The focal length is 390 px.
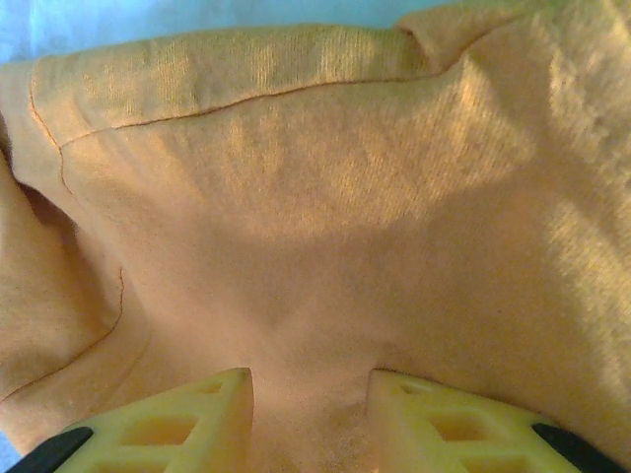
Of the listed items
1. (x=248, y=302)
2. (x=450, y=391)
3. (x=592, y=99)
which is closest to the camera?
(x=592, y=99)

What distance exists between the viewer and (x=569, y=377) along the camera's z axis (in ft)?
0.211

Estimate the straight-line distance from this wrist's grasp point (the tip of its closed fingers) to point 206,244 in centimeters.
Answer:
4.5

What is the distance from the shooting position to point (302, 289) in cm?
8.9

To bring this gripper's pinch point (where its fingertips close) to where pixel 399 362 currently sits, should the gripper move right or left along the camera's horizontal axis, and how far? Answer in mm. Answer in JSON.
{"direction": "right", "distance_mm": 18}

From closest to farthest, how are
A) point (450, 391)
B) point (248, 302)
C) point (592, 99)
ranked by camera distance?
point (592, 99) < point (450, 391) < point (248, 302)

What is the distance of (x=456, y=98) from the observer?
0.061 meters

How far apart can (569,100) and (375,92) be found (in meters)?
0.029

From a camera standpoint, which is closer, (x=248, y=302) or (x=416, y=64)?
(x=416, y=64)

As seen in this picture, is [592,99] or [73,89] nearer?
[592,99]

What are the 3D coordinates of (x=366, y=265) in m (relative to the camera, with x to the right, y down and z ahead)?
(0.010, 0.005, 0.080)

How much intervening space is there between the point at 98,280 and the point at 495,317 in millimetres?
127

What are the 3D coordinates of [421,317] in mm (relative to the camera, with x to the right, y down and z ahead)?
(21, 16, 78)

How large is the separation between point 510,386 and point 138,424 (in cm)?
6.8

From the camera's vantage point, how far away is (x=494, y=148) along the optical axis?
62 millimetres

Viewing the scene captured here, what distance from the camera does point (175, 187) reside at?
9.5 cm

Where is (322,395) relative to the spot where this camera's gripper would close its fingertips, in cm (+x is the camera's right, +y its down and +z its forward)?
(0.1, 0.3, 0.2)

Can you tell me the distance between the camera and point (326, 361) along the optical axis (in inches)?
3.57

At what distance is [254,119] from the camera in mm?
75

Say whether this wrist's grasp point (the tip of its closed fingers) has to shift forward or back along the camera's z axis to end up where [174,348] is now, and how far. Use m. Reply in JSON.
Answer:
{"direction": "forward", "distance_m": 0.033}

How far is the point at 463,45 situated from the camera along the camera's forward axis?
6.3cm

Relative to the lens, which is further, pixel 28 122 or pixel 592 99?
pixel 28 122

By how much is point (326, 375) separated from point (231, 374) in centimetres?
2.3

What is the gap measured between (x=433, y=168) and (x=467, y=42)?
2.1cm

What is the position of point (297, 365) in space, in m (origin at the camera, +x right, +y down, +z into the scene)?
(-0.005, 0.031, 0.095)

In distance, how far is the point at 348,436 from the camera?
95 mm
